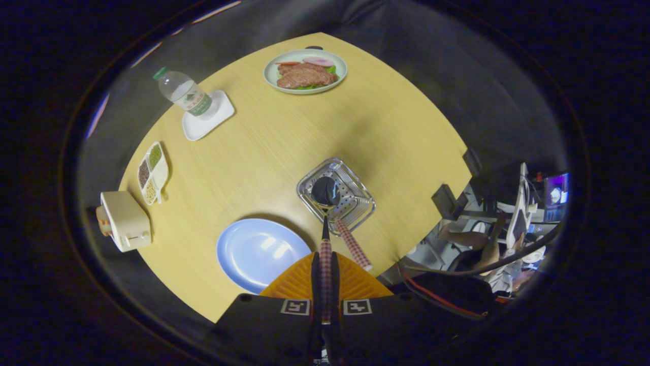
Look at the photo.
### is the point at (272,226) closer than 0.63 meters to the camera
Yes

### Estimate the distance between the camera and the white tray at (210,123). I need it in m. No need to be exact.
Around 0.28 meters

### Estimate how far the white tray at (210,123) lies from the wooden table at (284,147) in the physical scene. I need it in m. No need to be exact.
Around 0.20 meters

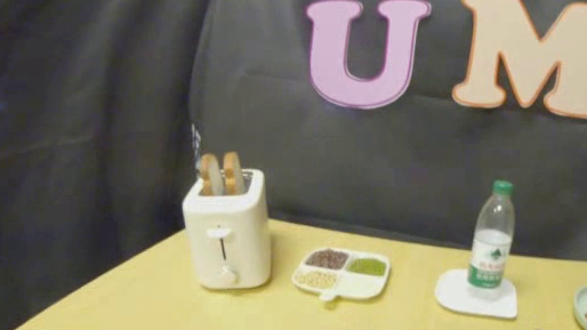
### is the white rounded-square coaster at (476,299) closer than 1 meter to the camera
Yes

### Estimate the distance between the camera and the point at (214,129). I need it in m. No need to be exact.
Around 1.07 meters

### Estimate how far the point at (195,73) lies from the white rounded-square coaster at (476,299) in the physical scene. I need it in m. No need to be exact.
Around 0.99 meters

